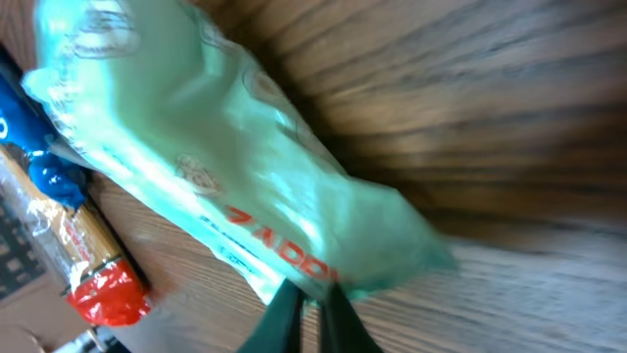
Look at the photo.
(1) how far to strafe and how far to raise or lower to aim at the teal packet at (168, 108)
(Unit: inches) Round it.
Solution: Just 1 inch left and 2 inches up.
(2) Please tell me the depth of the teal packet as seen from the camera. (Unit: inches) Round it.
Solution: I'd say 3 inches.
